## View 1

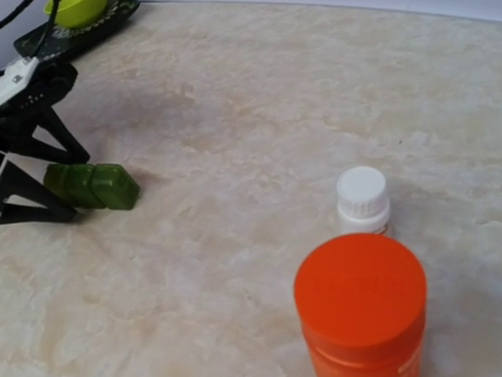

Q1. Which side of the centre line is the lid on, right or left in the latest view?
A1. right

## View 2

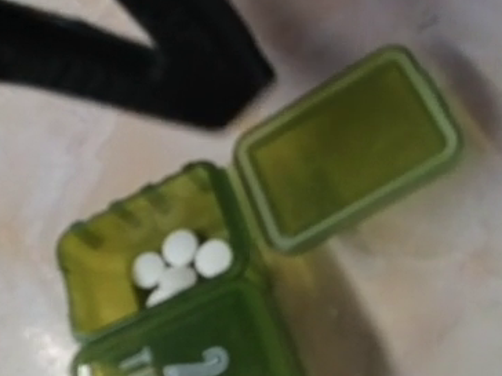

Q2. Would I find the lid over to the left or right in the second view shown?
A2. right

